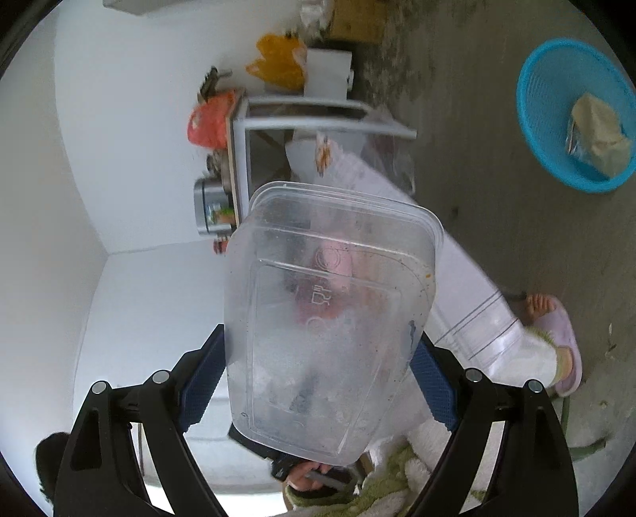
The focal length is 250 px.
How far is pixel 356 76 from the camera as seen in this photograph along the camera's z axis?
1224 mm

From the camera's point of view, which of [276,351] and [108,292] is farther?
[108,292]

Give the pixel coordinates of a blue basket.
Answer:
(533, 119)

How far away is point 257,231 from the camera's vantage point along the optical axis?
8.2 cm

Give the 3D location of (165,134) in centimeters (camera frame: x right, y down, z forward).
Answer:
(-132.1, -112.4, 163.7)

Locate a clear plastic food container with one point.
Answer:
(330, 317)

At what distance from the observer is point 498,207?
21.34 inches

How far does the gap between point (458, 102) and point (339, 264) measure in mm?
864

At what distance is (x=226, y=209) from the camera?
3.051ft

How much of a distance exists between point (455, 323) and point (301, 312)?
0.510 feet

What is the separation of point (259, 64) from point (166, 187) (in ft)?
4.95

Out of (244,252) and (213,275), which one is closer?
(244,252)

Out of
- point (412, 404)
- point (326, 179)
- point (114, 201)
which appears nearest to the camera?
point (412, 404)

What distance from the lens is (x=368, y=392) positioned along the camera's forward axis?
0.09 metres

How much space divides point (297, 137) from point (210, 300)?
5.298 ft

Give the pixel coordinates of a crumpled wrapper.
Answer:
(596, 135)

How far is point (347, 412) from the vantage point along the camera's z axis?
0.09 meters

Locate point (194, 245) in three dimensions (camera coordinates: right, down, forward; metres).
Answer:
(-1.412, -0.197, 2.613)

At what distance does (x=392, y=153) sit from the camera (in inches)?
40.81

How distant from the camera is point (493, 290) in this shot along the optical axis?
0.16m
